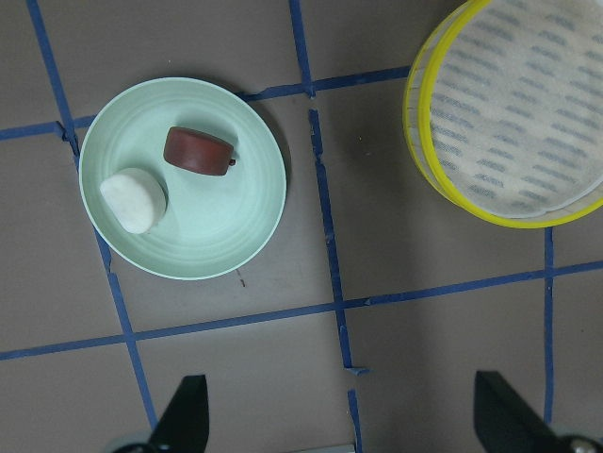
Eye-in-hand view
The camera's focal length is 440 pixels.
Query: Should someone behind the camera, looking the same way, grab the white bun at <133, 200> with their left or right hand if they want to reach across their body?
Result: right
Query: Which border of the image, left or right, is farther from the brown bun at <198, 151>?
Result: right
